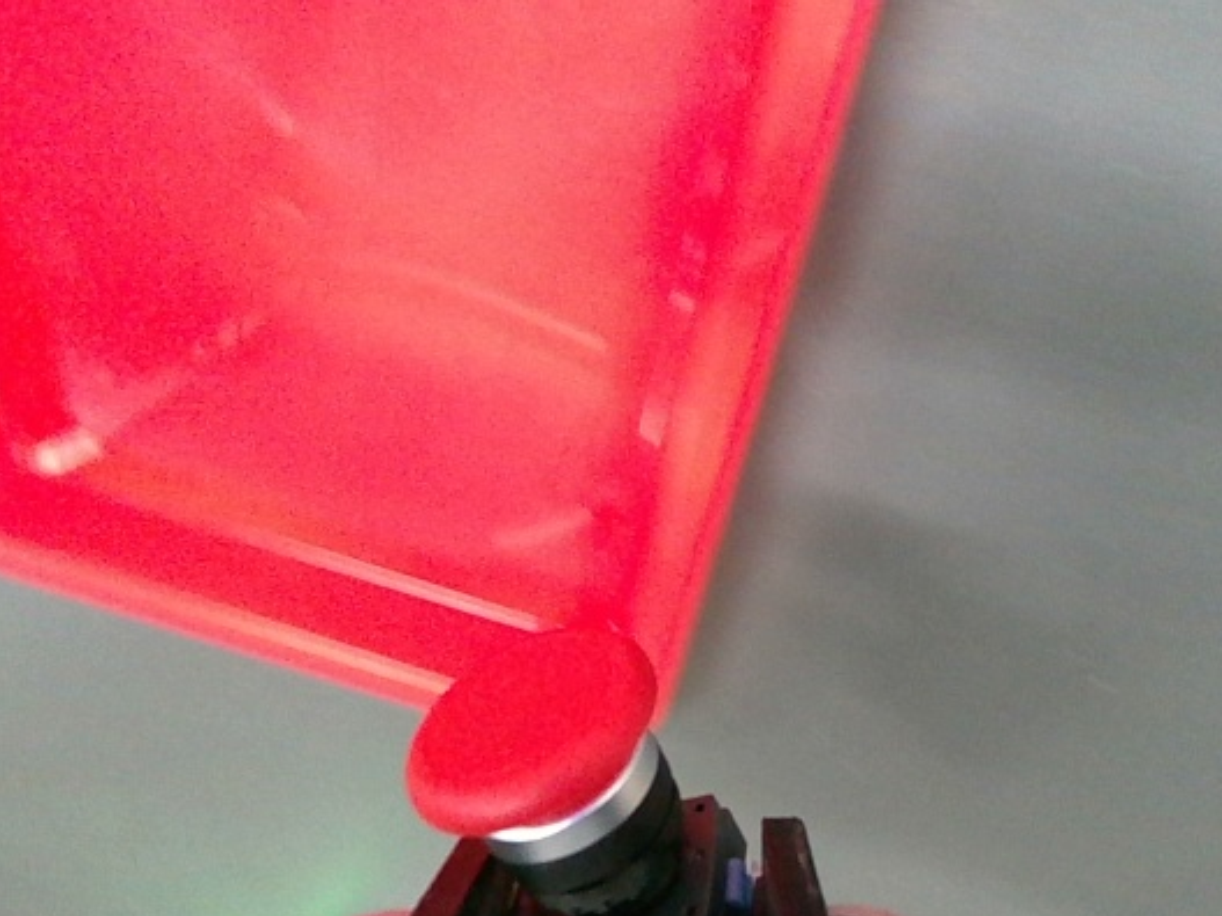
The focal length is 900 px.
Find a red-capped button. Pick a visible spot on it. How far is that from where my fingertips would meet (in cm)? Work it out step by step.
Where the fingertips would meet: pixel (637, 906), depth ≈ 16.4 cm
Red-capped button: pixel (534, 731), depth ≈ 12.2 cm
Forward = object depth − fingertip depth = 12.2 − 16.4 = -4.2 cm
Right of the fingertips ≈ -1.1 cm
Down from the fingertips ≈ -4.0 cm
Total distance = √(forward² + right² + down²) = √((-4.2)² + (-1.1)² + (-4.0)²) = 5.9 cm
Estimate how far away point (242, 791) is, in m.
0.403
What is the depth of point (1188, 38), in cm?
17.5
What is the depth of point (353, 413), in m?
0.269
